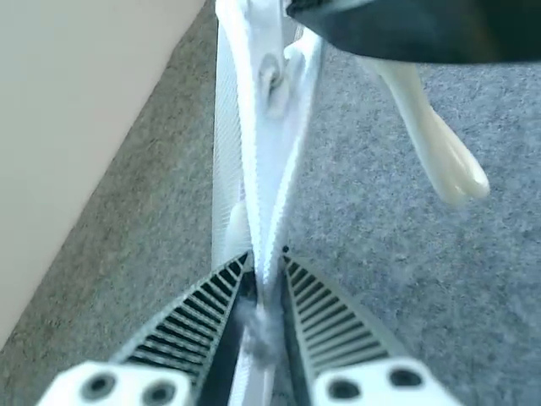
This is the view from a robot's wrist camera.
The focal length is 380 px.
Seen from the camera, the point at (446, 364) lies at a depth of twenty centimetres.
The range from the camera to the zip slider at (271, 74) is twelve centimetres.
In this image, the depth of the point at (283, 93) is roughly twelve centimetres.
By my estimate, the point at (309, 376) is eight centimetres from the camera.
Between the zip slider at (271, 74) and the point at (538, 243), the distance is eighteen centimetres.
Going straight from the point at (446, 364) to the point at (140, 40) covers forty-seven centimetres.
Along the optical axis, the point at (140, 40) is offset behind the point at (538, 243) by twenty-seven centimetres.
Looking through the camera, the point at (155, 221) is about thirty-six centimetres away.
